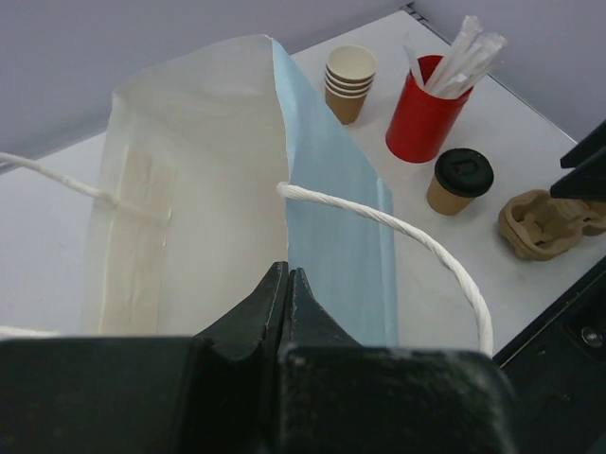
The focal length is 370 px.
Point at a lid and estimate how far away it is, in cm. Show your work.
Position in the image: (464, 172)
Edges: (435, 173), (492, 173)
Apparent size = 492 - 435 = 57 px
True size ≈ 8.5 cm
Distance from the camera = focal length × true size / apparent size = 370 × 8.5 / 57 = 55.2 cm
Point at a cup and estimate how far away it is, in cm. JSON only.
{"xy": [423, 118], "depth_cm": 60.3}
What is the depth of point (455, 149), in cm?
58.3
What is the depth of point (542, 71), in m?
0.76
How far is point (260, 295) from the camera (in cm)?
10.8
